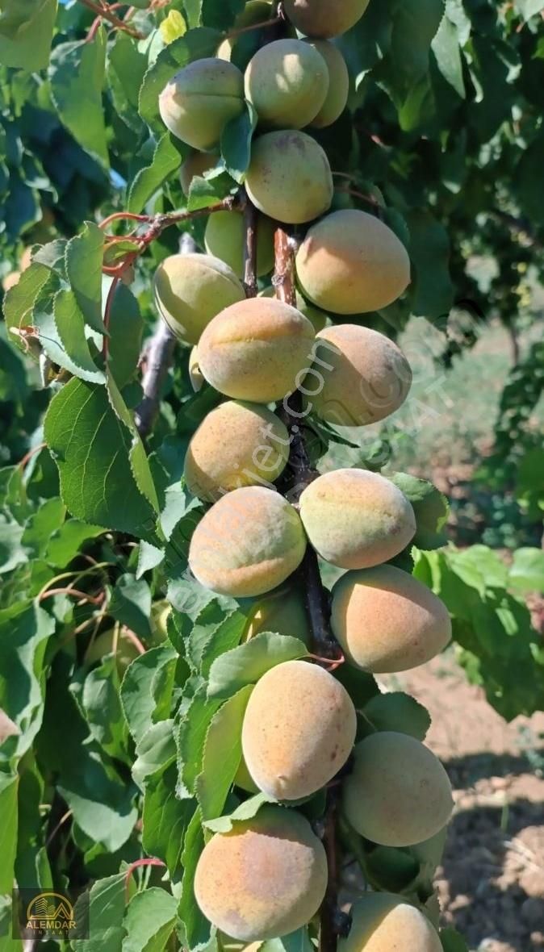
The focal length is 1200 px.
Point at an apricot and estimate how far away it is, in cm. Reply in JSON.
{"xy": [297, 730], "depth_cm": 39.7}
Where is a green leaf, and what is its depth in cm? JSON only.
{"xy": [95, 461], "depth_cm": 48.0}
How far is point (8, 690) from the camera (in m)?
0.619
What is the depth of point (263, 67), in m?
0.491
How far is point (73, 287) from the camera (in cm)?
44.5
